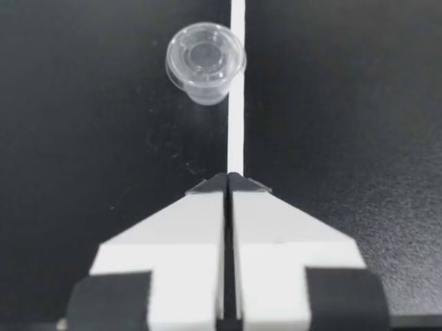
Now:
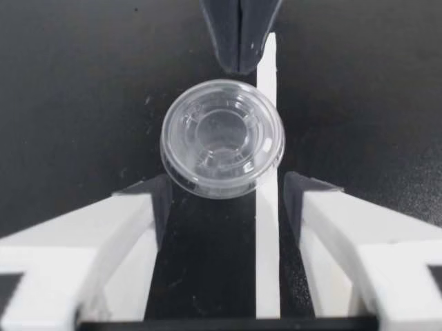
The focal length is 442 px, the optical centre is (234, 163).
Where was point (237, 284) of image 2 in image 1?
[215, 155]
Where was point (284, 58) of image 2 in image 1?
[251, 13]
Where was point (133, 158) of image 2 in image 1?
[146, 79]
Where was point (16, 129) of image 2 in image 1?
[65, 59]
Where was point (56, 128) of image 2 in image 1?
[92, 59]
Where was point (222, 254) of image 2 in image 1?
[206, 137]
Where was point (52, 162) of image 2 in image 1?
[91, 81]
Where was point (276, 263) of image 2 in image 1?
[241, 143]
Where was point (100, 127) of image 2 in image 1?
[123, 59]
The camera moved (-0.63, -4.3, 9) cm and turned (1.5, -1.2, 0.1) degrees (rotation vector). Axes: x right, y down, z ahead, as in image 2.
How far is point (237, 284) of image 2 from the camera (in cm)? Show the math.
Same point in image 1: (215, 155)
Lens distortion: small
With the camera's turn undone = (215, 155) rotated by (-1.5, 1.2, -0.1) degrees = (224, 167)
Shift in y = 167 - 284 = -117 px
Pixels from centre = 167 - 163 = 4 px
Depth = (focal length · move down - pixels from centre · move ahead) / shift = (442 · (-4.3) - 4 · 9) / (-117) = (-1900.6 - 36) / (-117) = -1936.6 / (-117) = 16.6 cm
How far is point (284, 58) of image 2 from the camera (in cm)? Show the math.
Same point in image 1: (251, 13)
Lens distortion: small
With the camera's turn undone = (251, 13) rotated by (-1.5, 1.2, -0.1) degrees = (260, 26)
Shift in y = 26 - 58 = -32 px
Pixels from centre = 26 - 163 = -137 px
Depth = (focal length · move down - pixels from centre · move ahead) / shift = (442 · (-4.3) - (-137) · 9) / (-32) = (-1900.6 - (-1233)) / (-32) = -667.6 / (-32) = 20.9 cm
